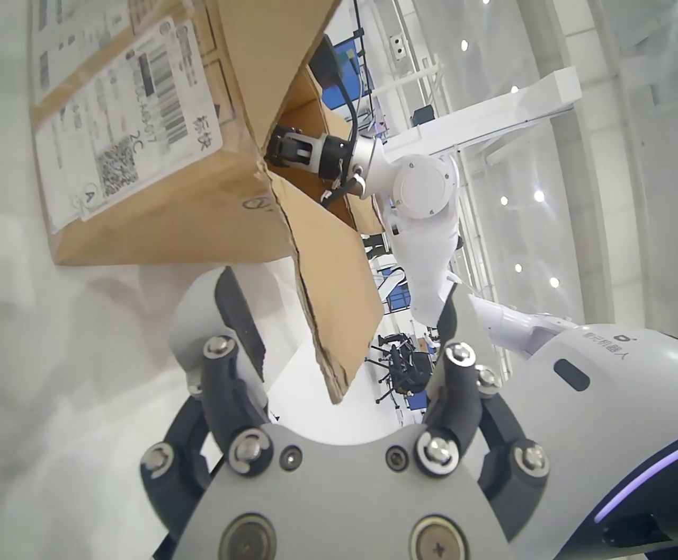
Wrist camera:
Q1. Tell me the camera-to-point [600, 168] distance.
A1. About 3.52 metres

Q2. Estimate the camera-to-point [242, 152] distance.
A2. About 0.11 metres

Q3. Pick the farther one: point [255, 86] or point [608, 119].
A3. Point [608, 119]

